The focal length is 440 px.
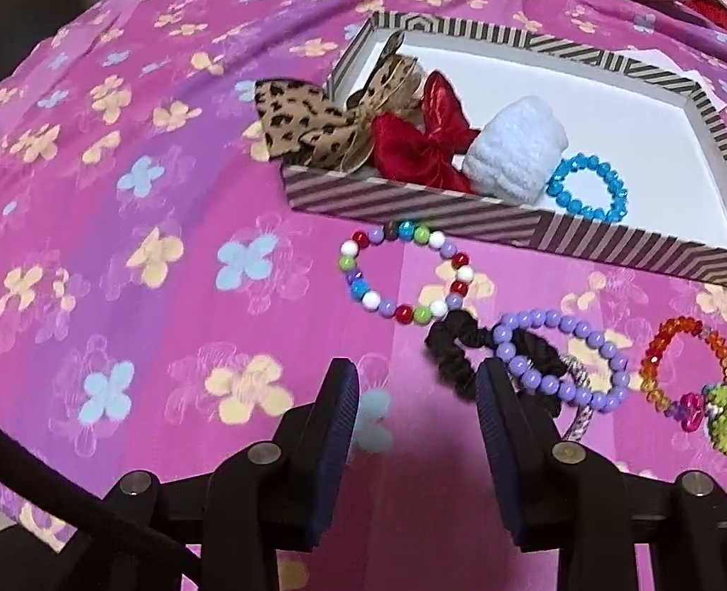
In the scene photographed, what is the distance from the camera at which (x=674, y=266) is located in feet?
0.72

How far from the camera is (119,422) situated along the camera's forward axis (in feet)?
0.66

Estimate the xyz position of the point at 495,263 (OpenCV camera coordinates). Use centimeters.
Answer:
(7.6, -1.8, 24.3)

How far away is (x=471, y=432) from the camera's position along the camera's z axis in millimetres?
195

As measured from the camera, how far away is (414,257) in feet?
0.81

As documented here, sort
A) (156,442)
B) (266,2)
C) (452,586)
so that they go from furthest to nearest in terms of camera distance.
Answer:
(266,2) → (156,442) → (452,586)

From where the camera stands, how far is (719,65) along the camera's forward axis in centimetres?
40.1

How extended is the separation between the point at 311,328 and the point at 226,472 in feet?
0.50

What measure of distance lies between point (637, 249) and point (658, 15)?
18.60 inches

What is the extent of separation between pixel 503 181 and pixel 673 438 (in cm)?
17.5

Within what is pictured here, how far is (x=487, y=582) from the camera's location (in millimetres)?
158

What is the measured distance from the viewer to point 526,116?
231mm

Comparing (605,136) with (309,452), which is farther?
(605,136)

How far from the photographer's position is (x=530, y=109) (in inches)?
9.26

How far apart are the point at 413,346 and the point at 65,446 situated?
0.20 metres

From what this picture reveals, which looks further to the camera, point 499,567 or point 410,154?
point 410,154

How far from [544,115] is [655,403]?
0.18 metres

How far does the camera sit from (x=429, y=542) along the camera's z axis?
170mm

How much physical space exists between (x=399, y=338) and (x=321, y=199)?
0.09 m

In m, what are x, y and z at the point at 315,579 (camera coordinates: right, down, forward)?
(-0.025, 0.125, 0.163)

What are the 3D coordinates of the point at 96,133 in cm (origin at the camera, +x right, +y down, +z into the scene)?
(-24.1, -13.4, 31.3)

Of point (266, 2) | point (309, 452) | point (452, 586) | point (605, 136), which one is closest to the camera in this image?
point (309, 452)

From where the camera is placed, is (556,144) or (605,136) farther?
(605,136)
